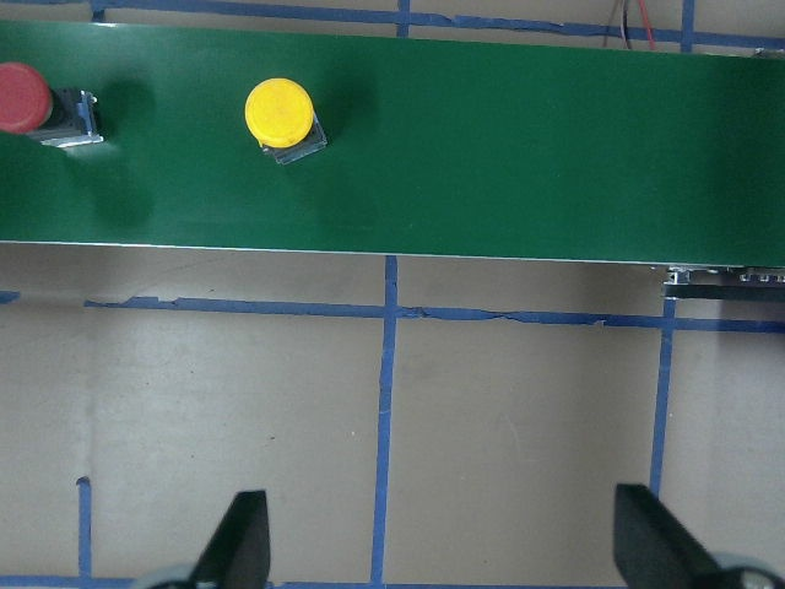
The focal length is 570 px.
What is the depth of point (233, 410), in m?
0.471
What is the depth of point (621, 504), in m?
0.140
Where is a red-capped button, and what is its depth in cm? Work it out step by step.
Location: (26, 95)
Edge pixels: (26, 65), (26, 131)
Apparent size = 131 - 65 = 66 px
Physical size ~ 3.7 cm
Depth = focal length * physical size / apparent size = 570 * 3.7 / 66 = 32.0 cm
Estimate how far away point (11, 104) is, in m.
0.321
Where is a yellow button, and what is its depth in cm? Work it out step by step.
Location: (279, 107)
Edge pixels: (245, 113), (313, 113)
Apparent size = 313 - 245 = 68 px
Physical size ~ 4.0 cm
Depth = focal length * physical size / apparent size = 570 * 4.0 / 68 = 33.5 cm
